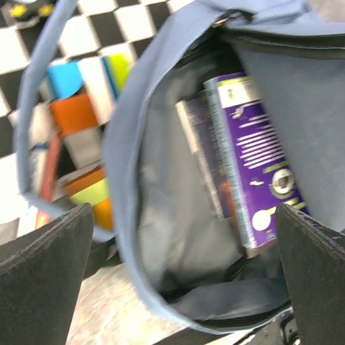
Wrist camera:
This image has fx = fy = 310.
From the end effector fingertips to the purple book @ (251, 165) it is 8 inches.
